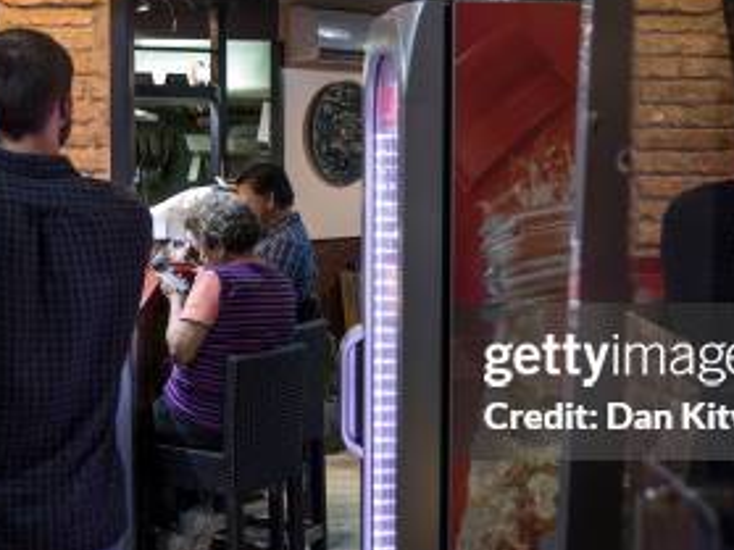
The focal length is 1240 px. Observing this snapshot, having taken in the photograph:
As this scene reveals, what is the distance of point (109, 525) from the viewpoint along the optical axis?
2555 millimetres

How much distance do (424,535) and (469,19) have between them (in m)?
1.06

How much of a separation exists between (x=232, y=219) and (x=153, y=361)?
0.67 meters

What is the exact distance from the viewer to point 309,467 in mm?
4965

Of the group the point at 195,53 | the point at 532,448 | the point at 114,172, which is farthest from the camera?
the point at 195,53

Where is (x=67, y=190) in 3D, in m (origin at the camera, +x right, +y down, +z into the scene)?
(-0.58, -0.16, 2.37)

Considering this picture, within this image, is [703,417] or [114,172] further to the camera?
[114,172]

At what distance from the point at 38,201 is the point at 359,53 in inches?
310

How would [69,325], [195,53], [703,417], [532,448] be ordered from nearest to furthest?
[703,417] < [532,448] < [69,325] < [195,53]

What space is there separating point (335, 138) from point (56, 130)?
739cm

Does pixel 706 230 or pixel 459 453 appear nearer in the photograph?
pixel 706 230

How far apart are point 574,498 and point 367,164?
2.36 m

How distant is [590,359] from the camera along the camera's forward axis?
53 centimetres

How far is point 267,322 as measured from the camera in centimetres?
406

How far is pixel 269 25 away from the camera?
9180 mm

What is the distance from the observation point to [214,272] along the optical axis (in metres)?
3.97

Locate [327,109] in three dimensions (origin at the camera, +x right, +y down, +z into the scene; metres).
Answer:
(-0.31, -1.30, 9.68)

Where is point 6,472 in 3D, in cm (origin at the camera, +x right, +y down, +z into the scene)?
(-69, 38, 239)

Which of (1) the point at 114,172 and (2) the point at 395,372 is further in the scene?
(1) the point at 114,172

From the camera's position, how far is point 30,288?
2327mm

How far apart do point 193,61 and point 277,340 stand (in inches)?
201

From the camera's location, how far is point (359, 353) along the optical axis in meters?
2.99

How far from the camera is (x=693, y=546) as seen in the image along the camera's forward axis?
0.52 m
